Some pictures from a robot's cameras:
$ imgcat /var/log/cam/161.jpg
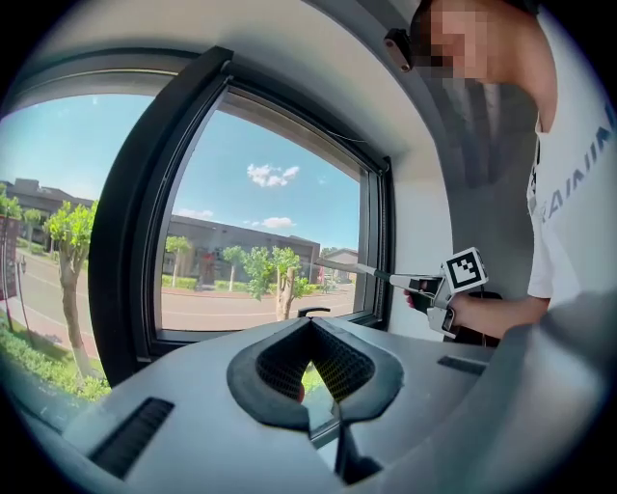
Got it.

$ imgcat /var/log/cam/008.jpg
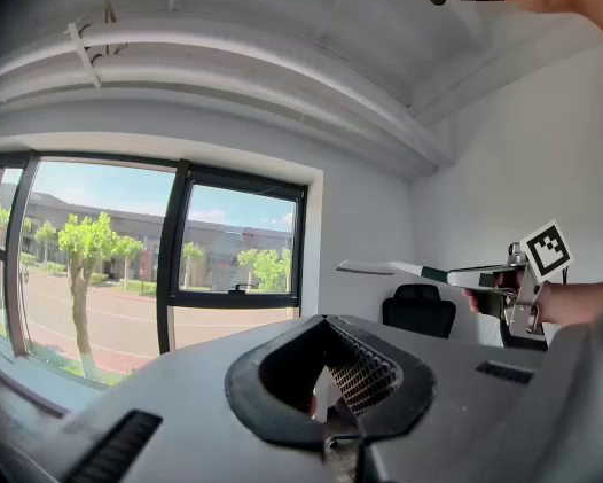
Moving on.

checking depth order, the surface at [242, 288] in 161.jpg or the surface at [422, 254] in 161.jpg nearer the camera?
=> the surface at [242, 288] in 161.jpg
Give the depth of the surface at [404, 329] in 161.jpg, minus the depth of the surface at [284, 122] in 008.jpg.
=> -45 centimeters
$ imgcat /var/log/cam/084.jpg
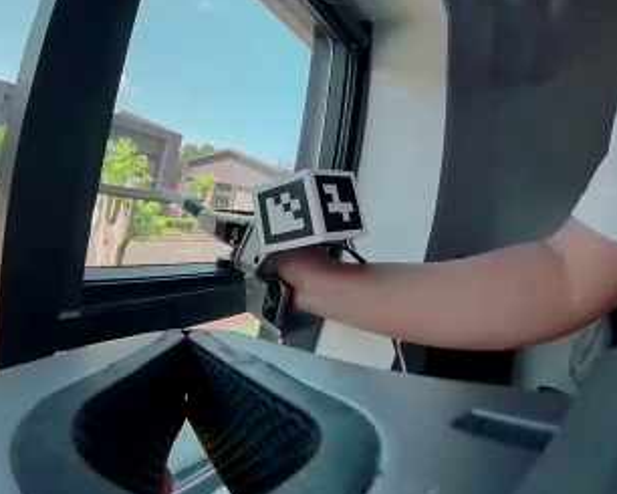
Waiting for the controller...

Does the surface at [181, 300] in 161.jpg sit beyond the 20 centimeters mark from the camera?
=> yep
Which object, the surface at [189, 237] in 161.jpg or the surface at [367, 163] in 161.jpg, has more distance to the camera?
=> the surface at [367, 163] in 161.jpg
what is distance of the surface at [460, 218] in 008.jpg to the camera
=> 106 centimeters
